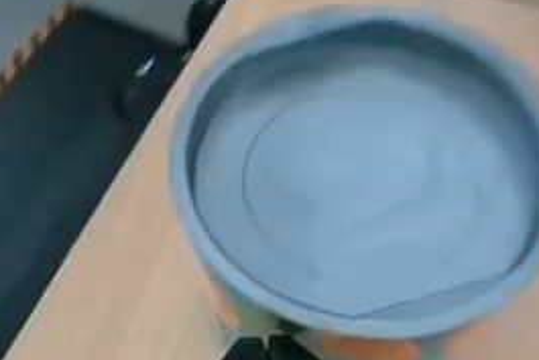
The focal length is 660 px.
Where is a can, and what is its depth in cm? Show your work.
Position in the image: (371, 165)
Edges: (238, 44), (481, 316)
Size in pixels = √((481 − 238)² + (316 − 44)²) = 365 px
Actual size ≈ 6.4 cm
Depth = focal length × actual size / size in pixels = 660 × 6.4 / 365 = 11.6 cm
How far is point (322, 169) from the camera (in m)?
0.12
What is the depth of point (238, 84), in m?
0.12
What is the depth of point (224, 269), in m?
0.11
